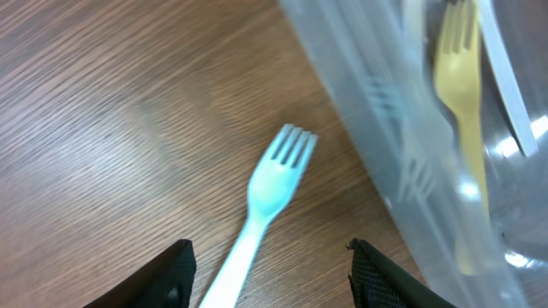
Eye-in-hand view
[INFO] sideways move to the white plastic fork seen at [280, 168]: right: 0.4 cm
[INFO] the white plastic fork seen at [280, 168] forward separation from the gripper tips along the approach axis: 6.9 cm
